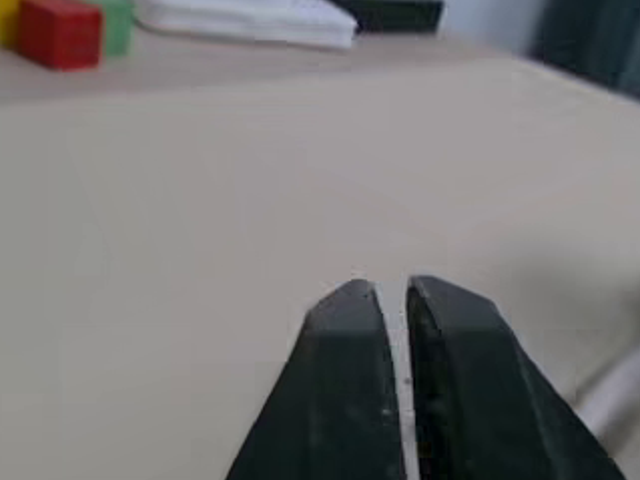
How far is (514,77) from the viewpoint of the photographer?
78.4 cm

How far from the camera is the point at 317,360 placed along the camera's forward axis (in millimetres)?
78

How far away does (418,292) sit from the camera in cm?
9.1

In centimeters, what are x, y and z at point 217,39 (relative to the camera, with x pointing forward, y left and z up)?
(67.8, 8.8, 17.3)

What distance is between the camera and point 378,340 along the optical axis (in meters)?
0.083

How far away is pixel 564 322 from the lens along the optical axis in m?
0.344

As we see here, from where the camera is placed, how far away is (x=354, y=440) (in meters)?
0.067

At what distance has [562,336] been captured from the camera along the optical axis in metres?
0.332

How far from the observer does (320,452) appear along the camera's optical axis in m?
0.065

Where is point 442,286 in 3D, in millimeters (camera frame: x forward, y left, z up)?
(91, -14, -5)

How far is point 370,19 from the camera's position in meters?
0.802
